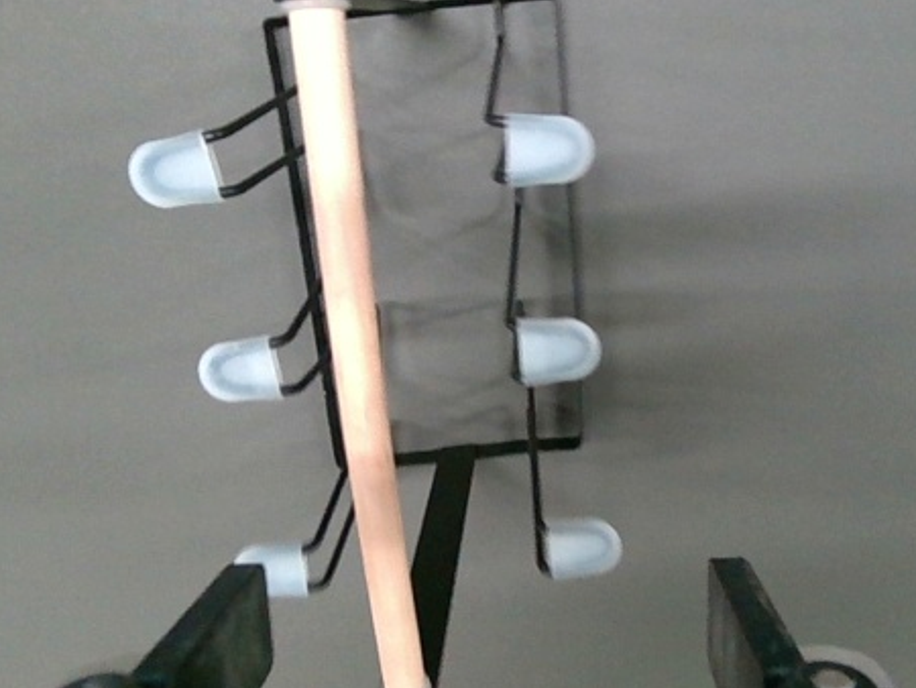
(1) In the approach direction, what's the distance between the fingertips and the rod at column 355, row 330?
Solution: 2.3 inches
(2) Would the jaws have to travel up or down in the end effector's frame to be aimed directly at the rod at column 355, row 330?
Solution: Up
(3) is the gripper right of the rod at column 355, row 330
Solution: Yes
